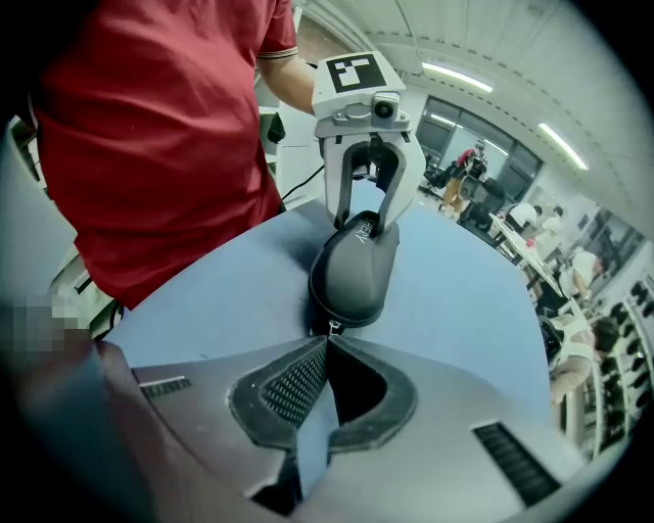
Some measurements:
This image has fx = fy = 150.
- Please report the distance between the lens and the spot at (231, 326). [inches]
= 5
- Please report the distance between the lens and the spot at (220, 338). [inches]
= 4
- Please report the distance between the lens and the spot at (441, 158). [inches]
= 131
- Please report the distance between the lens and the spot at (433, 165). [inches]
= 142
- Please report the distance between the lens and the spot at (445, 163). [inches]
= 133
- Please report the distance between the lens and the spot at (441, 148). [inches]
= 124
